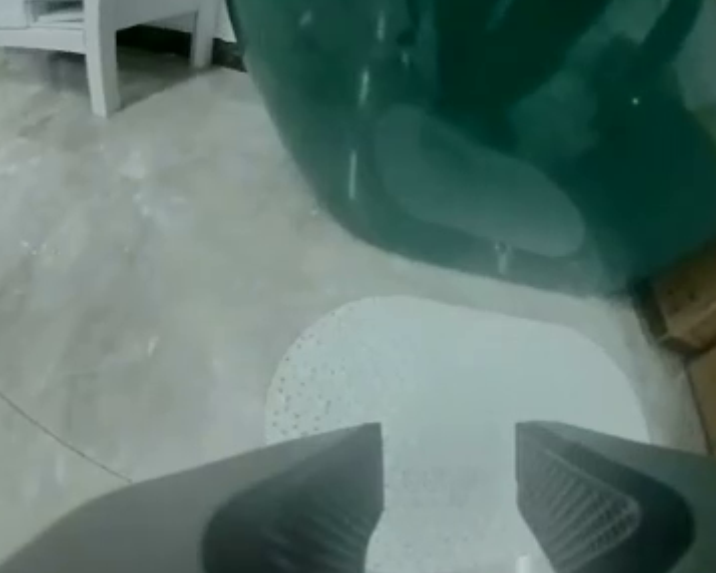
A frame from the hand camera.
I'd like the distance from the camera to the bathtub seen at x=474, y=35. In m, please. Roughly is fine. 0.21 meters.
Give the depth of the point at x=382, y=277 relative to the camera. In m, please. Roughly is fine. 0.49 meters.
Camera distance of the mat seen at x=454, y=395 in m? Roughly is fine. 0.39 meters.
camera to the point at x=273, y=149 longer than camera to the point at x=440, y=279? Yes.
